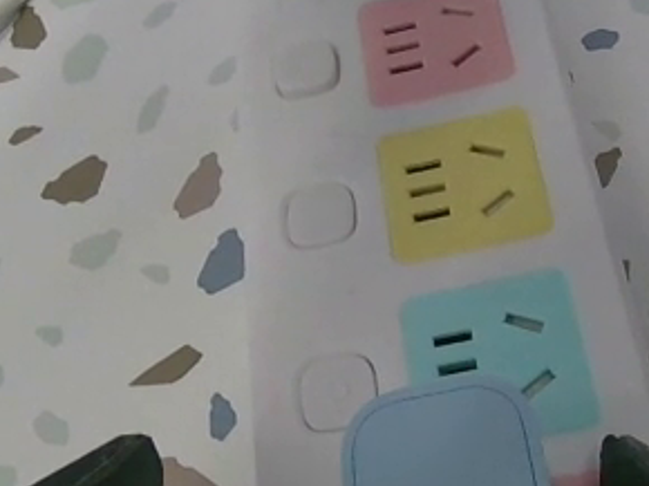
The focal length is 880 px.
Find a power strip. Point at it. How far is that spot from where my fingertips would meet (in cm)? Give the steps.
Where the fingertips would meet: pixel (377, 458), depth ≈ 14.8 cm
Power strip: pixel (424, 227), depth ≈ 18.3 cm
Forward = object depth - fingertip depth = 18.3 - 14.8 = 3.5 cm
Right of the fingertips ≈ 0.8 cm
Down from the fingertips ≈ -4.3 cm
Total distance = √(forward² + right² + down²) = √(3.5² + 0.8² + (-4.3)²) = 5.6 cm
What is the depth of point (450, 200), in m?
0.18
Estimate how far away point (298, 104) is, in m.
0.20
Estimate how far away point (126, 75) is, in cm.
26.0
